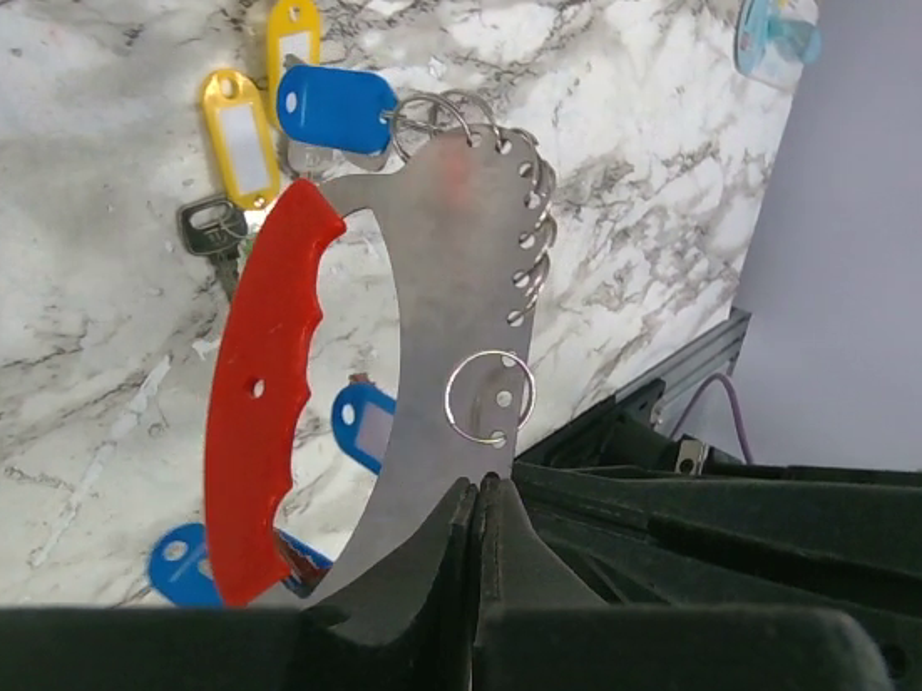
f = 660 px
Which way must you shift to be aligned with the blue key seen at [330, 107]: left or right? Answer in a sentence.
To grasp the blue key seen at [330, 107], the jaws have to slide left.
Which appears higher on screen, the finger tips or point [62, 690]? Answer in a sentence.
In the image, the finger tips appear higher than point [62, 690].
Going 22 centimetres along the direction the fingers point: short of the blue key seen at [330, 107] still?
No
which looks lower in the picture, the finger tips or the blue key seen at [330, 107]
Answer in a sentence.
In the picture, the finger tips appear lower than the blue key seen at [330, 107].
